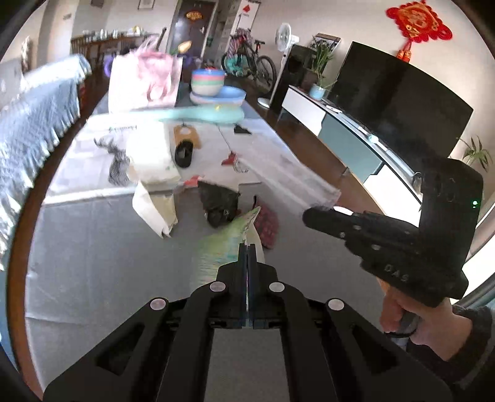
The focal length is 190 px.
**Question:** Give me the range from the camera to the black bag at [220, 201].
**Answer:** ~25.7 centimetres.

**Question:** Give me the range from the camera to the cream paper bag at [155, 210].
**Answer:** ~22.6 centimetres.

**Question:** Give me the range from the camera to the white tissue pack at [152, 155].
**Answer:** ~32.4 centimetres.

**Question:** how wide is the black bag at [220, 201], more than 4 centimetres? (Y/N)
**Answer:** Y.

